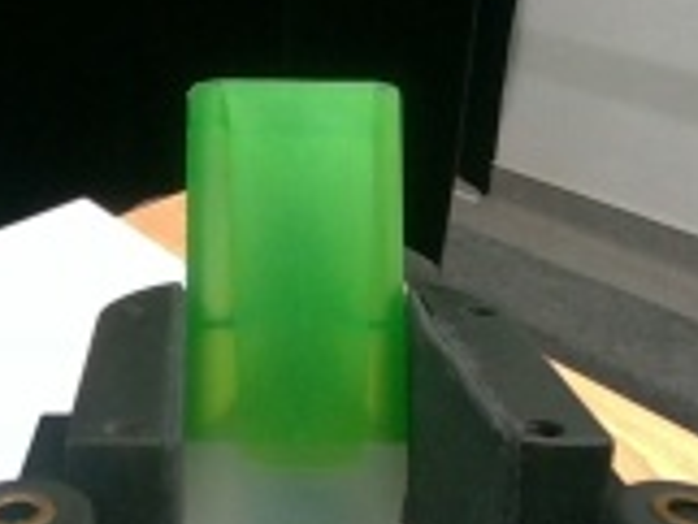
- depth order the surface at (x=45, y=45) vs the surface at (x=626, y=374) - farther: The surface at (x=626, y=374)
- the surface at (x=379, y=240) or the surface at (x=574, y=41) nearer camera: The surface at (x=379, y=240)
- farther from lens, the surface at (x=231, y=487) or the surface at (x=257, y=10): The surface at (x=257, y=10)
